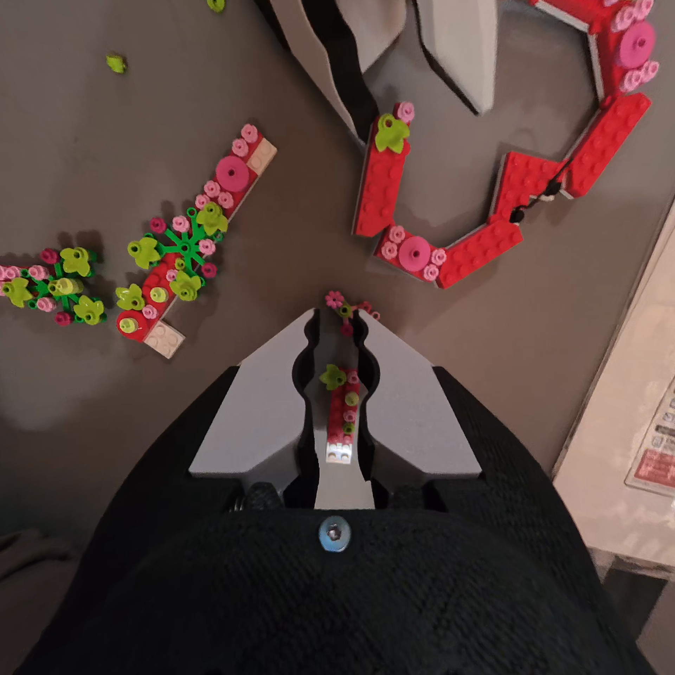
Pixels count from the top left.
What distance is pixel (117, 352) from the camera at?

Roughly 168 mm from the viewpoint.

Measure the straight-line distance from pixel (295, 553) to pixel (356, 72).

Straight line: 169 mm.

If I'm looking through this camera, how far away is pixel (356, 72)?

Pixel (356, 72) sits about 122 mm away.

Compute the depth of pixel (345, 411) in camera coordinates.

Depth: 169 mm.

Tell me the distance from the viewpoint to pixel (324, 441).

Close to 182 mm.

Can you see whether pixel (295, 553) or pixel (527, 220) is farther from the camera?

Pixel (527, 220) is the more distant one.

